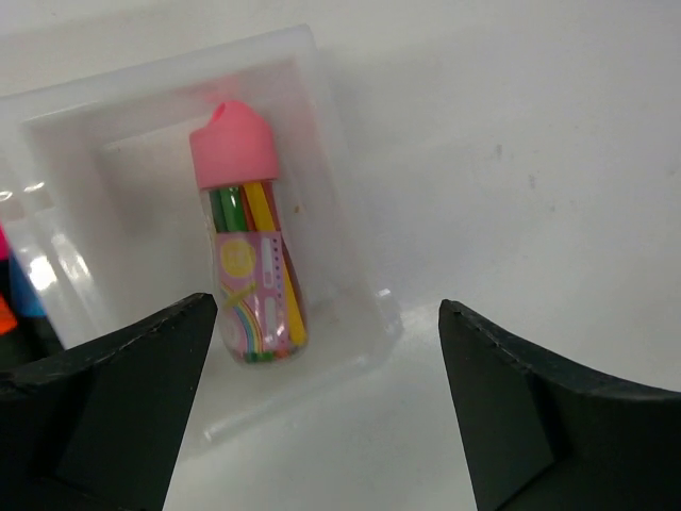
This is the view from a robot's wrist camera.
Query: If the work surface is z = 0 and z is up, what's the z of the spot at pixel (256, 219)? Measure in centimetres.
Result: 3.9
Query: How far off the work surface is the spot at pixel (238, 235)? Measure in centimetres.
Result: 3.8
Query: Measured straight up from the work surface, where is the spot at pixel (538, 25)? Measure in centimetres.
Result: 0.0
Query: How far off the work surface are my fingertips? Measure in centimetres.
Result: 10.5
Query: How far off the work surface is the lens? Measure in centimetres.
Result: 24.5
